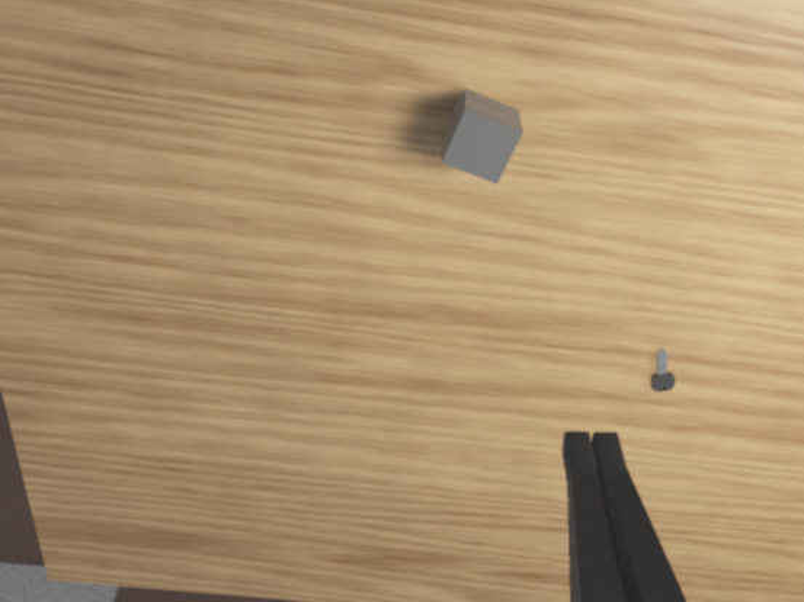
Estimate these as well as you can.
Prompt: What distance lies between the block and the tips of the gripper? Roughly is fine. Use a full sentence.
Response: The distance separating the block from the fingertips is 283 mm.

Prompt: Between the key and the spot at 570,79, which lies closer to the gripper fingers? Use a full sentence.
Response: In the comparison of the key and the spot at 570,79, the gripper's nearest is the spot at 570,79.

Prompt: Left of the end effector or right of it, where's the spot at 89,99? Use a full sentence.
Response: Measured against the claw, the spot at 89,99 lies left.

